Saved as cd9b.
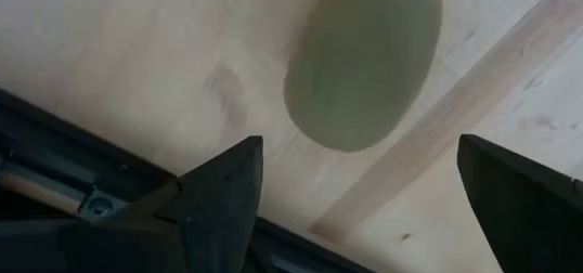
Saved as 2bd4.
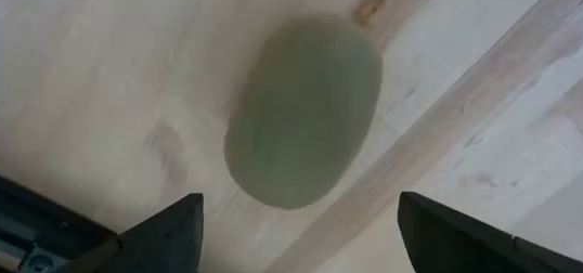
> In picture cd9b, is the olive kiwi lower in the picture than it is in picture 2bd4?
no
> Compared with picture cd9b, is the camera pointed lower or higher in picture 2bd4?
higher
